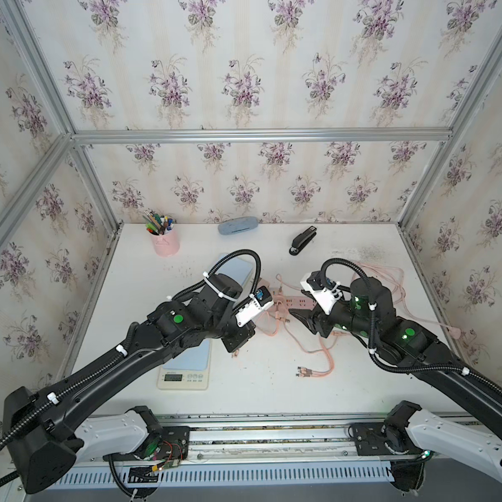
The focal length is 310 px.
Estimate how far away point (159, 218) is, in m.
1.07
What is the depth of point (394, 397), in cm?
82.1
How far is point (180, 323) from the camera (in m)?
0.49
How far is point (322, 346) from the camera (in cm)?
88.9
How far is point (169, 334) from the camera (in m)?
0.48
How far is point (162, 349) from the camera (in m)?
0.47
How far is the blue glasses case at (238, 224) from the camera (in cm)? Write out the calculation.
Physical size ≈ 16.2 cm
Edge pixels: (217, 229), (258, 220)
Size in pixels = √((258 - 217)² + (229 - 220)²) = 42 px
Depth = focal length × physical size / size in pixels = 310 × 16.2 / 42 = 119.6 cm
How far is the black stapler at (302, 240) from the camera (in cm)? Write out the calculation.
Physical size ≈ 14.9 cm
Edge pixels: (288, 252), (316, 227)
Size in pixels = √((316 - 288)² + (252 - 227)²) = 38 px
Depth = focal length × physical size / size in pixels = 310 × 14.9 / 38 = 121.6 cm
